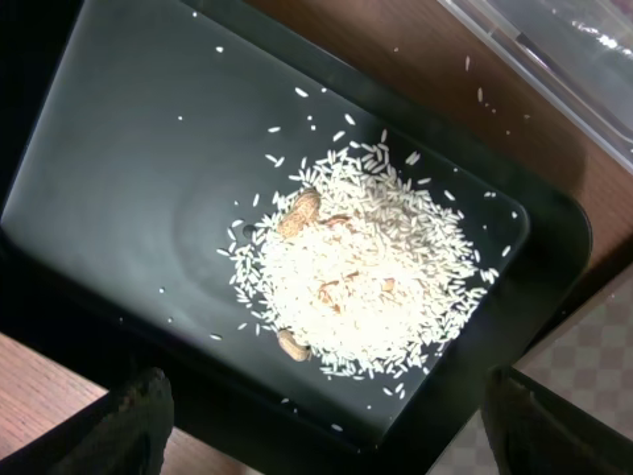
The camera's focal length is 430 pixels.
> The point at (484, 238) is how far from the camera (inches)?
8.5 inches
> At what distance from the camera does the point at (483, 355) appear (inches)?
8.3 inches
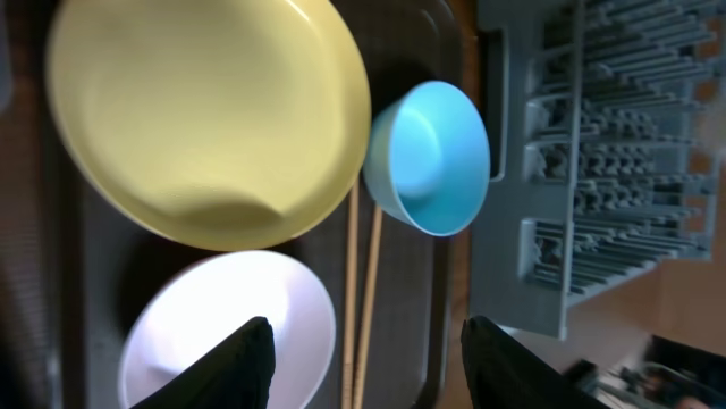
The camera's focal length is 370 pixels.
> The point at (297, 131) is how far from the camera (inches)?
10.5 inches
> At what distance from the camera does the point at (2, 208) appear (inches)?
7.2 inches
